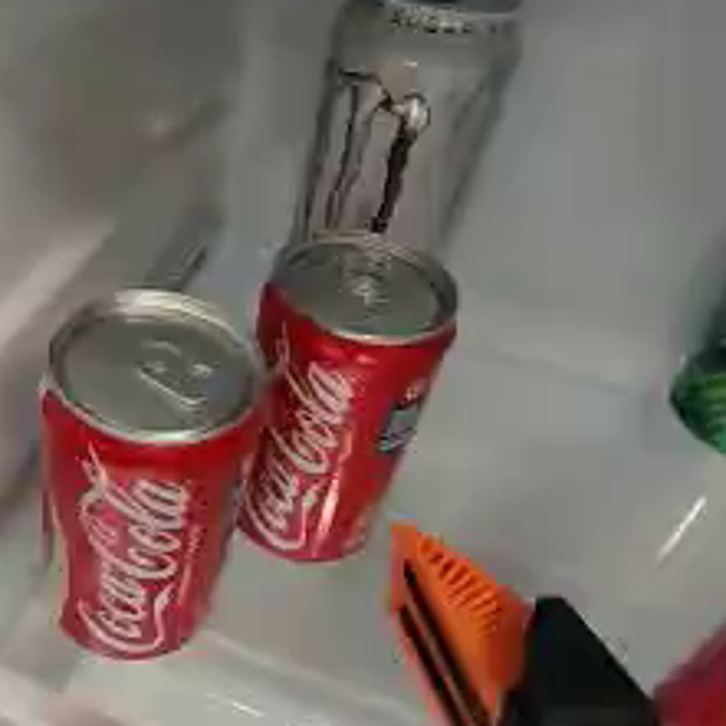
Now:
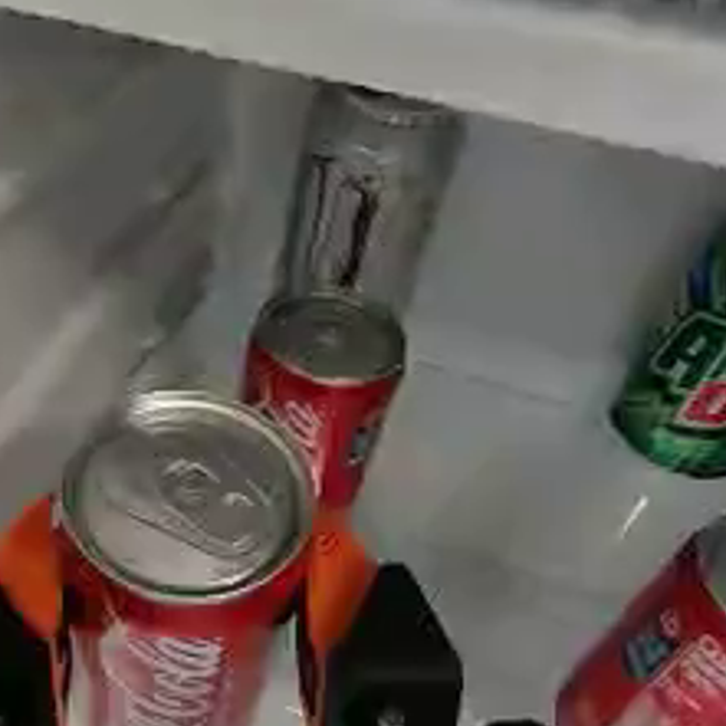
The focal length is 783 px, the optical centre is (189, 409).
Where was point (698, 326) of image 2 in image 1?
out of view
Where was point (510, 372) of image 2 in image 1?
[555, 353]
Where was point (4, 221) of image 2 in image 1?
out of view
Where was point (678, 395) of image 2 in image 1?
out of view
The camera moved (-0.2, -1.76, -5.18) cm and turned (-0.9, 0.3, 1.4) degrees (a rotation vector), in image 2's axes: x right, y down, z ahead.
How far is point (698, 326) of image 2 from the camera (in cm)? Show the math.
Match in image 1: out of view, so can't triangulate
Depth ≈ 34.4 cm
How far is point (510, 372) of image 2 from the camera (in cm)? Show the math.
Match in image 1: (555, 353)
Lens distortion: small
Without the rotation = (555, 353) rotated by (0.9, -0.3, -1.4) degrees = (549, 332)
Disparity in y = 332 - 372 = -40 px
Pixels from centre = 332 - 409 = -77 px
Depth = (focal length * move down - pixels from centre * move ahead) / disparity = (783 * (-1.76) - (-77) * (-5.18)) / (-40) = (-1378.08 - 398.86) / (-40) = -1776.94 / (-40) = 44.4 cm
